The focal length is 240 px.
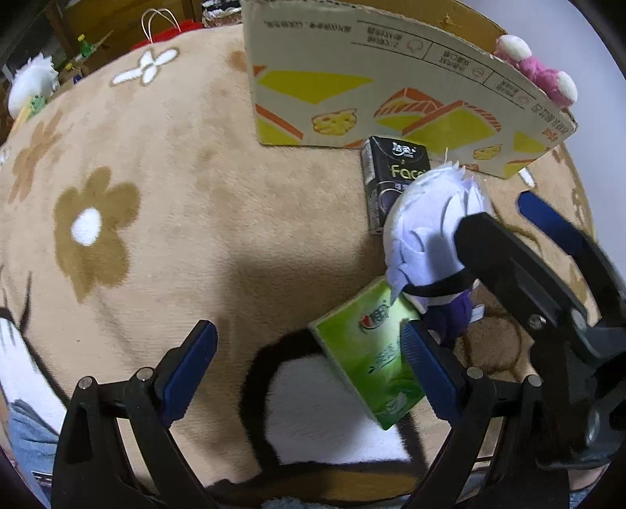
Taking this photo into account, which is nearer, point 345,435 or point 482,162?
point 345,435

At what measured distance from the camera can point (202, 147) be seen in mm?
152

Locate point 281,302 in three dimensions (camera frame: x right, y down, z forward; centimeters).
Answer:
(-1.7, 2.7, 13.8)

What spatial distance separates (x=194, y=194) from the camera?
14.5 cm

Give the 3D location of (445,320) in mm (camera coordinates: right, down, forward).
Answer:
(72, 34, 110)

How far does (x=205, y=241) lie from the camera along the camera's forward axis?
0.459 feet

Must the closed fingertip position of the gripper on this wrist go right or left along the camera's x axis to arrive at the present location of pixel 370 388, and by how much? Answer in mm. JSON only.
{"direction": "right", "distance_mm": 30}

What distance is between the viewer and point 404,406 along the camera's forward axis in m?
0.103

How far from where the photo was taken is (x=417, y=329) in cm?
9.6

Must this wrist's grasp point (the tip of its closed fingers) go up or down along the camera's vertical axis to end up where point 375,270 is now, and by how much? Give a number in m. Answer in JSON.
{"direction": "up", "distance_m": 0.026}

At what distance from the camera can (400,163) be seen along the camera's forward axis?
0.141 m

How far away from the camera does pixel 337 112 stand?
12.3 centimetres

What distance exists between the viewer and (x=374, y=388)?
0.342ft

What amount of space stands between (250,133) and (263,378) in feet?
0.541

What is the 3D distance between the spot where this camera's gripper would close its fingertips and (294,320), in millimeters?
11

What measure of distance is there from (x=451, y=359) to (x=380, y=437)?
0.337ft

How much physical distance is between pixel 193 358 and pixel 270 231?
87 mm

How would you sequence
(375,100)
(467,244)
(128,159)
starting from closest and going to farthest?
(467,244), (375,100), (128,159)

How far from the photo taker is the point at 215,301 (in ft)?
0.439

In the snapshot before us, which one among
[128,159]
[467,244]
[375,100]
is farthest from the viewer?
[128,159]

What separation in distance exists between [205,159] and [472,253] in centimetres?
16.7

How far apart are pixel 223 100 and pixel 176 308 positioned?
0.541 ft

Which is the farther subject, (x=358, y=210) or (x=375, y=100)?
(x=358, y=210)

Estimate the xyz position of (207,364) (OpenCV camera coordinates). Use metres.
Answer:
(-0.046, 0.049, 0.094)

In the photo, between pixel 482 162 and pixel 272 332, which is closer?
pixel 272 332

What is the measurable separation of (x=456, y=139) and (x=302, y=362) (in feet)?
0.597

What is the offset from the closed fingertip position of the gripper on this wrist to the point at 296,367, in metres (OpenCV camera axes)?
(-0.008, 0.031, 0.001)
